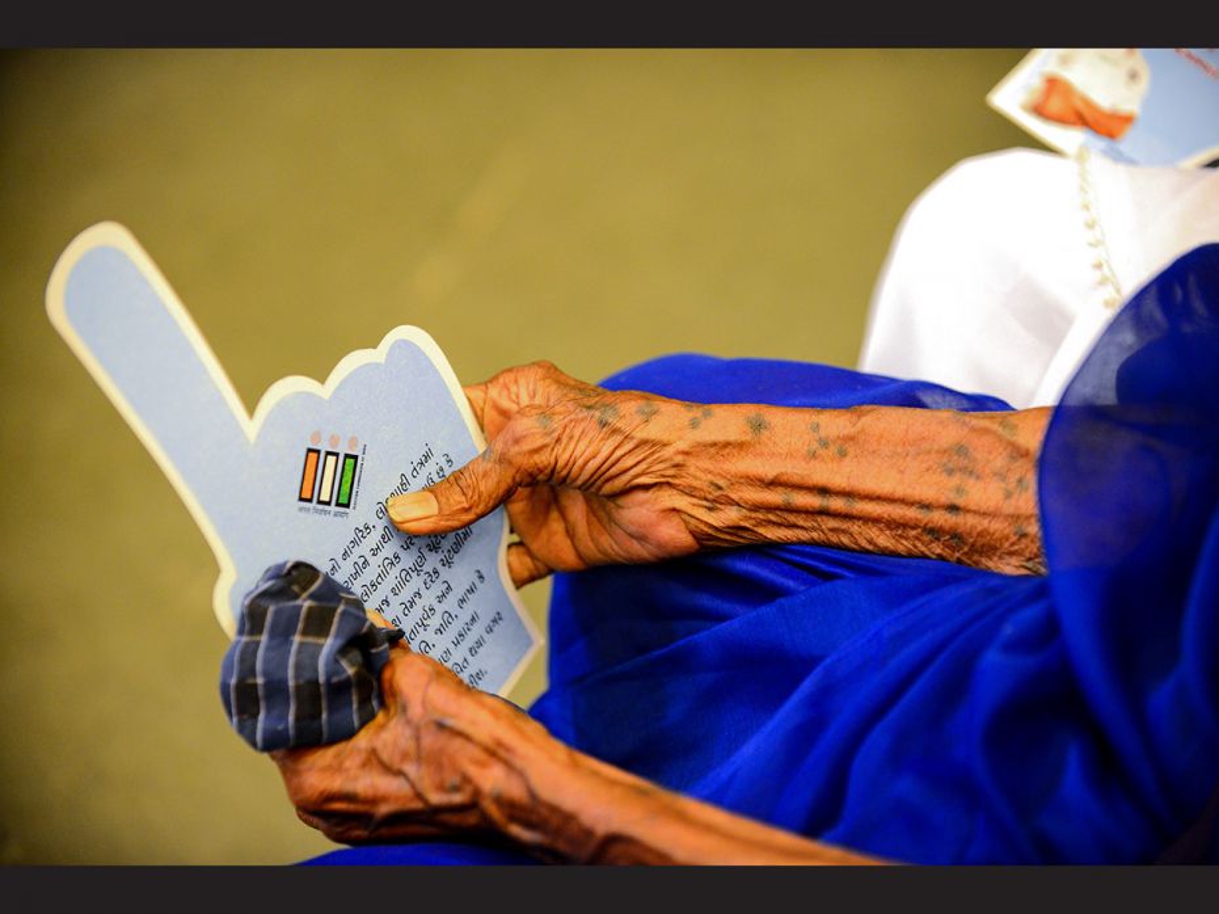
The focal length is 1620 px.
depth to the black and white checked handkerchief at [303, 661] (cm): 65.4
